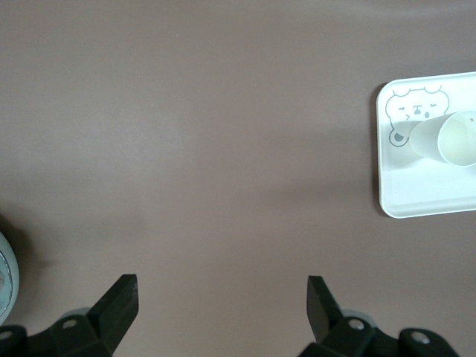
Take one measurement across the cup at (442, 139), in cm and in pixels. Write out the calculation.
Physical size ≈ 6.3 cm
Edge pixels: (442, 116), (442, 161)
Size in the image = 161 - 116 = 45 px
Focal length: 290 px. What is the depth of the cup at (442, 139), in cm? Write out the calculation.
Distance = focal length × physical size / size in the image = 290 × 6.3 / 45 = 40.6 cm
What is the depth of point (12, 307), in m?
0.461
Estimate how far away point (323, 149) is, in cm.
46.4
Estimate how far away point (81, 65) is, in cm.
43.9
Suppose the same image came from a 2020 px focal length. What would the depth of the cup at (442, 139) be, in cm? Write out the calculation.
Distance = focal length × physical size / size in the image = 2020 × 6.3 / 45 = 282.8 cm
